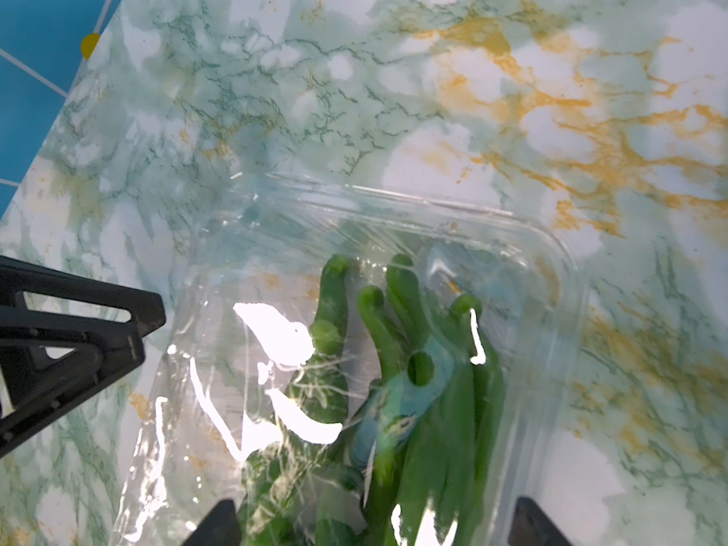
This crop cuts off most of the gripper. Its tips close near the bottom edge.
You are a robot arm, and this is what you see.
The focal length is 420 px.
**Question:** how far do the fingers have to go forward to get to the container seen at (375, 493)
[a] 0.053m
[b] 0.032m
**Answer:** b

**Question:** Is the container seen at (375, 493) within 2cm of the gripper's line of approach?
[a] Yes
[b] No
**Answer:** b

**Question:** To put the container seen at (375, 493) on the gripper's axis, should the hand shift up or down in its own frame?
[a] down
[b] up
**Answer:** a

